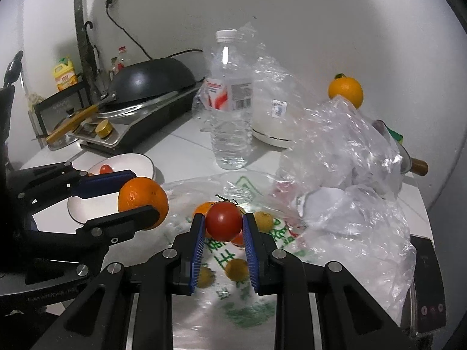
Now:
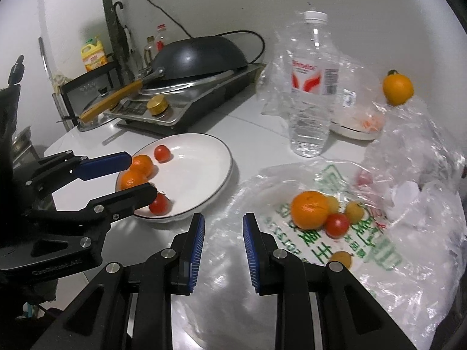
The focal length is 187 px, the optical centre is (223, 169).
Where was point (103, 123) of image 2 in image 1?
[70, 142]
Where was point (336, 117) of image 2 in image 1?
[263, 129]
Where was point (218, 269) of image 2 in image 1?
hidden
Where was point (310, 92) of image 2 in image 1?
[221, 109]
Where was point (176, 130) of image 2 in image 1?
[120, 151]
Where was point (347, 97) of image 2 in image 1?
[276, 108]
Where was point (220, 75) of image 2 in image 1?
[165, 96]
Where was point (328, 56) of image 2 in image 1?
[234, 72]
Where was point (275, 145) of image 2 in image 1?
[202, 160]
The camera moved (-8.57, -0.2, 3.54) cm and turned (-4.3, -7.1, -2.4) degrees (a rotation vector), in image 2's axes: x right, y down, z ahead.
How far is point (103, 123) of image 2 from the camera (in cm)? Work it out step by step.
Same point in image 1: (70, 142)
Lens distortion: too large to triangulate
Depth by eye: about 55.2 cm
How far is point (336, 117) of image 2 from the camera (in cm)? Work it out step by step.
Same point in image 1: (263, 129)
Lens distortion: too large to triangulate
Depth by eye: about 28.9 cm
